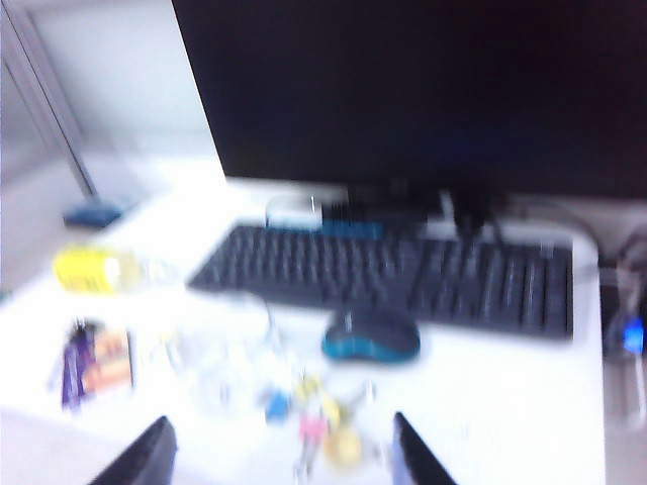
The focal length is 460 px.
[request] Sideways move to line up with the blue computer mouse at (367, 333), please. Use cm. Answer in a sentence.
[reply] The lateral offset of the blue computer mouse at (367, 333) from the gripper fingertips is 3.9 centimeters right.
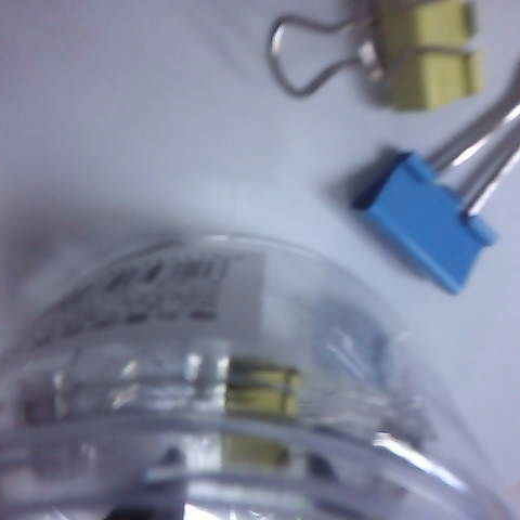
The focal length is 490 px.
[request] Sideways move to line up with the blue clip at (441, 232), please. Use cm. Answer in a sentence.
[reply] The lateral offset of the blue clip at (441, 232) from the gripper fingertips is 3.8 centimeters right.
